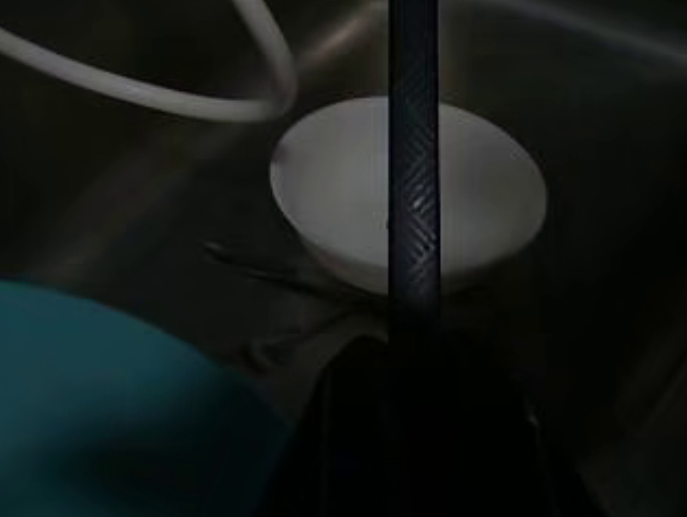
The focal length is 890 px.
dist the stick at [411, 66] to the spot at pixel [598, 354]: 38 centimeters
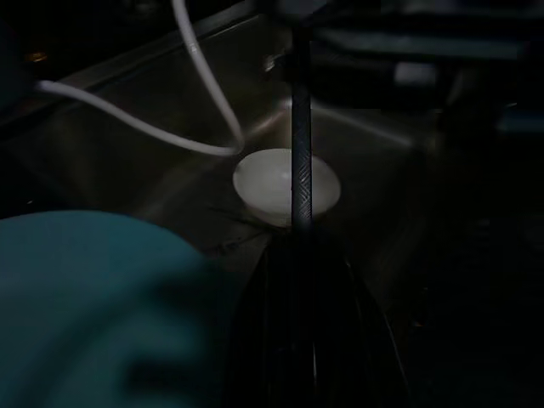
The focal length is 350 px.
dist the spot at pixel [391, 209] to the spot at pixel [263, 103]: 29 centimeters
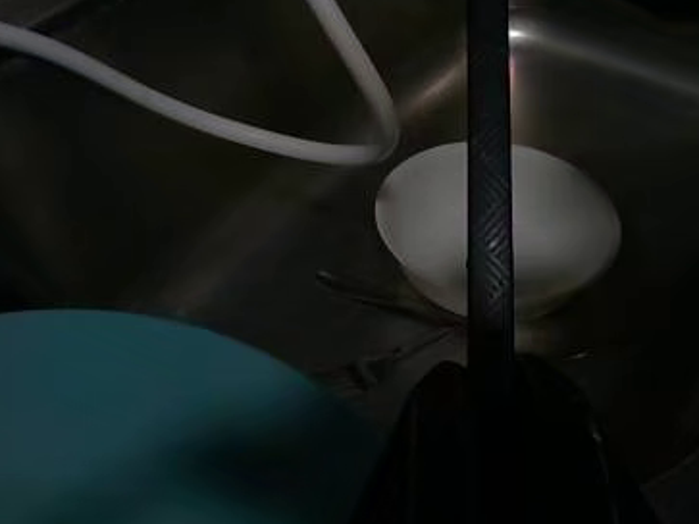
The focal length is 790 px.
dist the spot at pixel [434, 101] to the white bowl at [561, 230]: 17 centimeters
